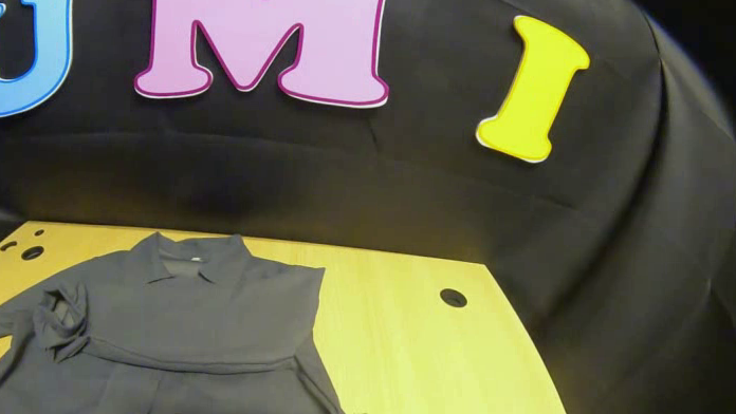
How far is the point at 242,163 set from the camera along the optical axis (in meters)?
0.521

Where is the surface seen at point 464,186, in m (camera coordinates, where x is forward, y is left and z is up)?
(0.598, -0.175, 0.048)

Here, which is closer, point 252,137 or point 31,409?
point 31,409

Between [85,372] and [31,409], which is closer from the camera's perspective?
[31,409]

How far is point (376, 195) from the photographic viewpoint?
59.8 centimetres

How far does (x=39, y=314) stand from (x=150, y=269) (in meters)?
0.212

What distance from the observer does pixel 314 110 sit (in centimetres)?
47.8

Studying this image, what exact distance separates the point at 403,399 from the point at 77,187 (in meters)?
0.704

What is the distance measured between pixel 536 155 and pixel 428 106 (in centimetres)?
22.9

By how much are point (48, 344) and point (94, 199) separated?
37.3 centimetres

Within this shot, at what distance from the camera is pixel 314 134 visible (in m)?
0.504

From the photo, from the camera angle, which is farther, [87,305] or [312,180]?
[312,180]

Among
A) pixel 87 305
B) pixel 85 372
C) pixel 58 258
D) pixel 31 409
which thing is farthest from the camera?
pixel 58 258

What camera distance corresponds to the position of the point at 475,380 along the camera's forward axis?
0.414m

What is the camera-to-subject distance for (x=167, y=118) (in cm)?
44.1

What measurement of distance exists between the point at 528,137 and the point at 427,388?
47.5 centimetres

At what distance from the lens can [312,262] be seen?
24.18 inches

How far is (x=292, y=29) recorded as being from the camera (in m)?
0.396

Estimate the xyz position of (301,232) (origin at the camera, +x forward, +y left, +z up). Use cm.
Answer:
(64.0, 12.6, -5.6)

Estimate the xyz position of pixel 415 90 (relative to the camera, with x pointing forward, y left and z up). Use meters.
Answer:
(0.479, -0.080, 0.197)

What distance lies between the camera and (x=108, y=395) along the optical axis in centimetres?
23.6

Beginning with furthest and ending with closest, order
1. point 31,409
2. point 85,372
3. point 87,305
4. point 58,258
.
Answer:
1. point 58,258
2. point 87,305
3. point 85,372
4. point 31,409

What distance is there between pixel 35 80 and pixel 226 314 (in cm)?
54.8
